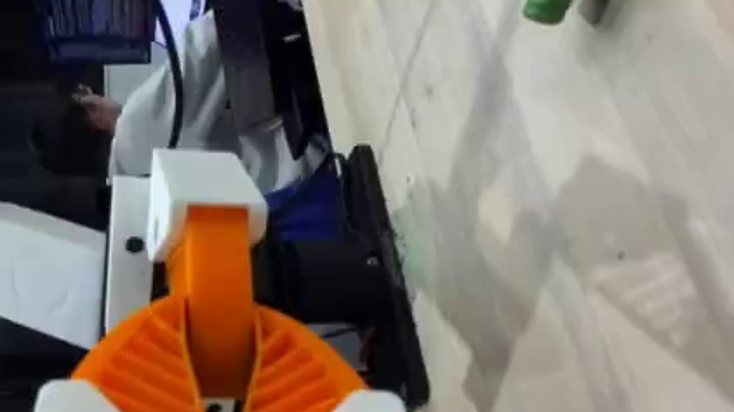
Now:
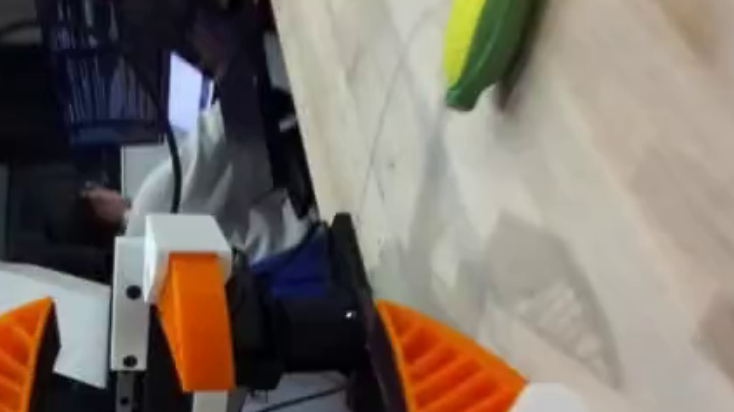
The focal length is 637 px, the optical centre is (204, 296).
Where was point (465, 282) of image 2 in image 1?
[524, 237]
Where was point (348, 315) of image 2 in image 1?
[369, 262]
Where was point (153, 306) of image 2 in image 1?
[160, 265]
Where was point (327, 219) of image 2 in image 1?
[343, 152]
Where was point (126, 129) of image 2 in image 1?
[110, 45]
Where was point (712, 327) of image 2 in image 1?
out of view
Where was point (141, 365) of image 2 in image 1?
hidden
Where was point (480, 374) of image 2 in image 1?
on the gripper
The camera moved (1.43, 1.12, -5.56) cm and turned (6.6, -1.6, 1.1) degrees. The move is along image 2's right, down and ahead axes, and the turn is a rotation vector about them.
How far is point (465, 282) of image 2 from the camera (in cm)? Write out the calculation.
Same point in image 1: (524, 237)
Lens distortion: small
With the camera's turn undone = (524, 237) rotated by (-6.6, 1.6, -1.1) degrees = (545, 304)
Disparity in x = 545 − 465 = 80 px
Pixels from centre = 545 − 204 = 341 px
Depth = (focal length × move right − pixels from centre × move ahead) / disparity = (637 × 1.43 − 341 × (-5.56)) / 80 = (910.91 − (-1895.96)) / 80 = 2806.87 / 80 = 35.1 cm
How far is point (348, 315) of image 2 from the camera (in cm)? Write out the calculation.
Same point in image 1: (369, 262)
Lens distortion: small
With the camera's turn undone = (369, 262) rotated by (-6.6, 1.6, -1.1) degrees = (388, 332)
Disparity in x = 388 − 348 = 40 px
Pixels from centre = 388 − 204 = 184 px
Depth = (focal length × move right − pixels from centre × move ahead) / disparity = (637 × 1.43 − 184 × (-5.56)) / 40 = (910.91 − (-1023.04)) / 40 = 1933.95 / 40 = 48.3 cm
